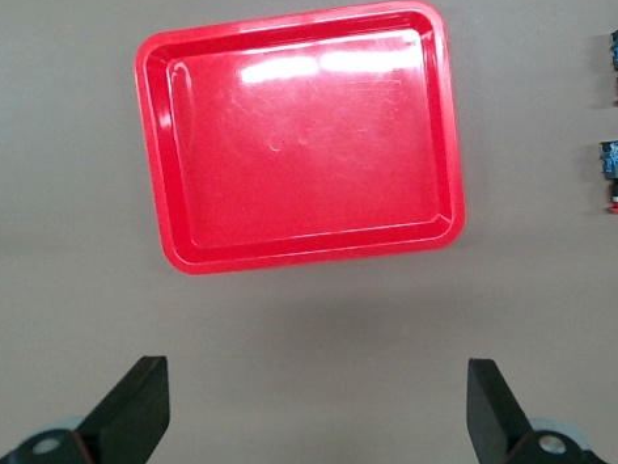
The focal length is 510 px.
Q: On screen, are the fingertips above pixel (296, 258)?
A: No
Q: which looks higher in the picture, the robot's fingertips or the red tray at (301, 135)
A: The red tray at (301, 135)
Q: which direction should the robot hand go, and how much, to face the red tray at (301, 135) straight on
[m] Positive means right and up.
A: -0.045, 0.073
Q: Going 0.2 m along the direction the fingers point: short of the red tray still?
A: Yes
